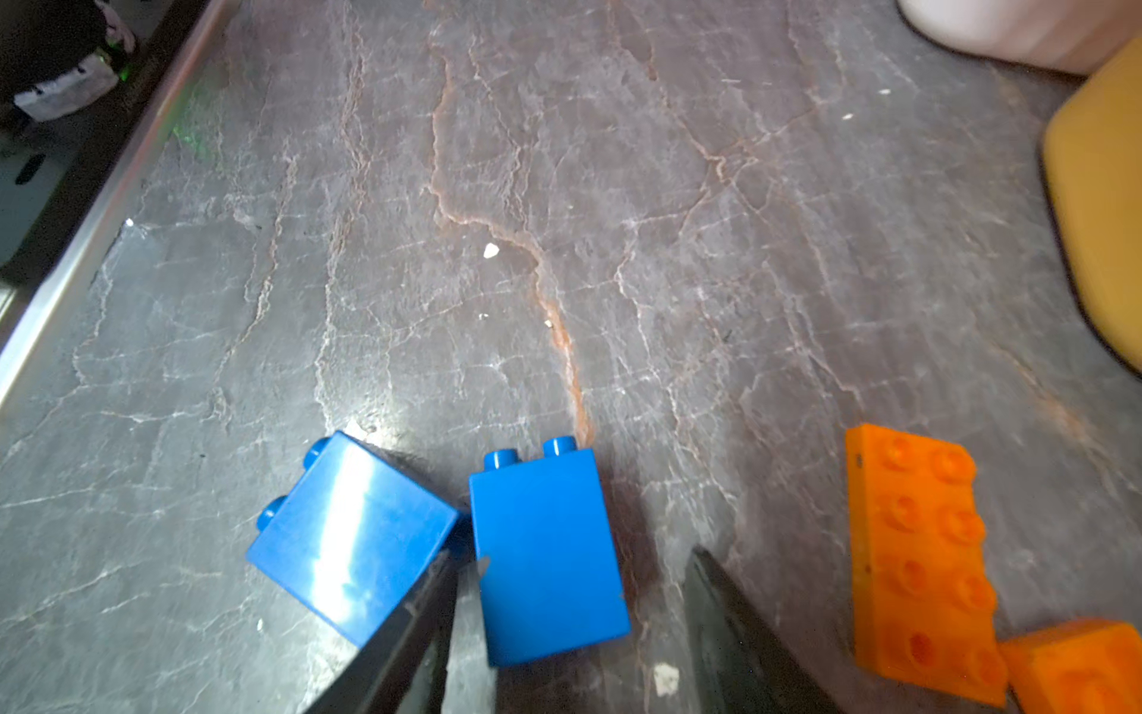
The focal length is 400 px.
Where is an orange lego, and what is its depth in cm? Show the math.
Location: (922, 588)
Edge pixels: (853, 569), (983, 563)
Size in pixels = sqrt((983 - 853)^2 + (569 - 563)^2) = 130 px
True size ≈ 3.5 cm
Distance = focal length * true size / size in pixels = 400 * 3.5 / 130 = 10.8 cm
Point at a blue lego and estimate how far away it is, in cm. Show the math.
Location: (553, 603)
Edge pixels: (480, 562), (611, 535)
Size in pixels = sqrt((611 - 480)^2 + (562 - 535)^2) = 134 px
True size ≈ 3.0 cm
Distance = focal length * true size / size in pixels = 400 * 3.0 / 134 = 9.0 cm
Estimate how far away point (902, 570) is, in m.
0.110
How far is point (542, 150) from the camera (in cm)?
18.2
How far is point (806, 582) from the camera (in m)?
0.120
